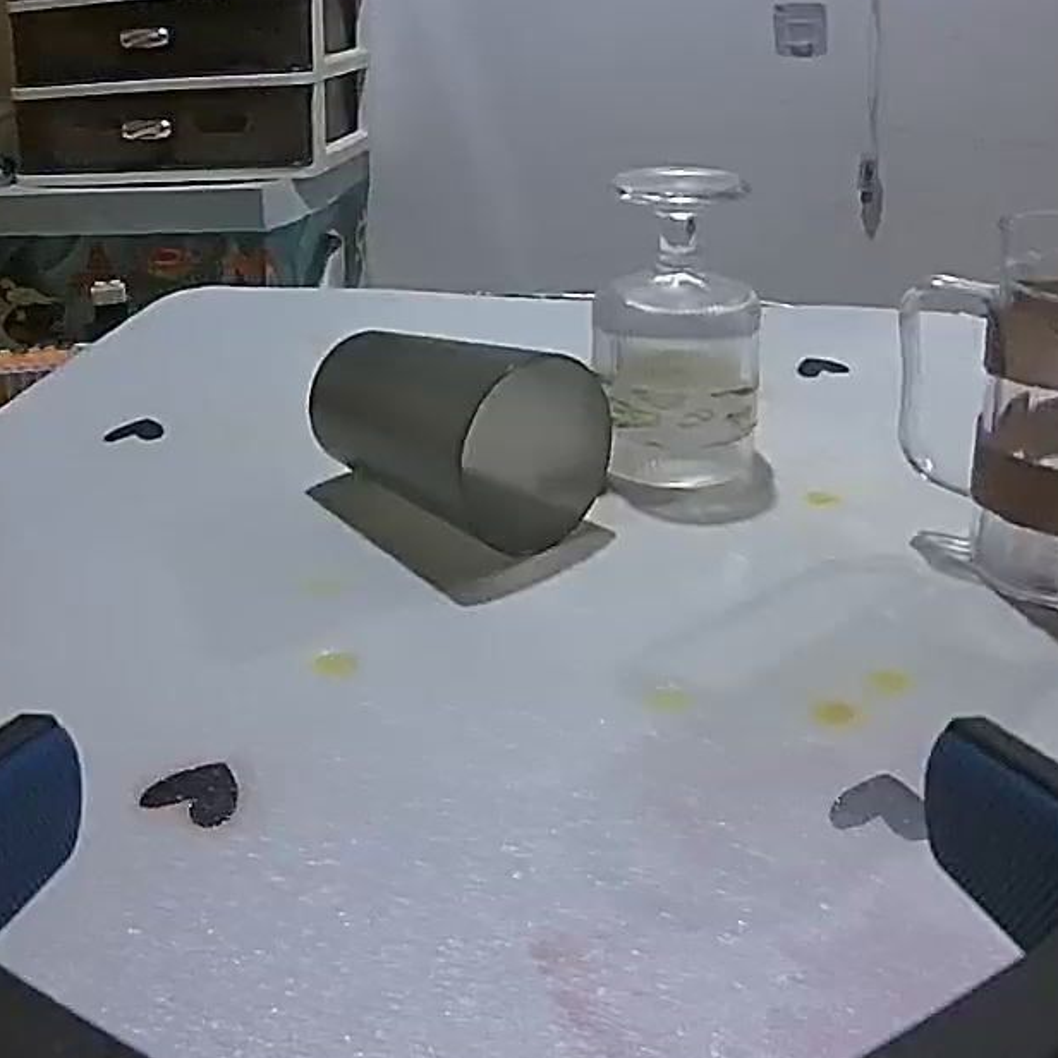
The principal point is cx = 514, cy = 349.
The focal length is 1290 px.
how far is the grey frosted cup from the camera along each axis (x right, y down, z forward)? give three numbers in inches.
(-0.5, 0.2, 17.5)
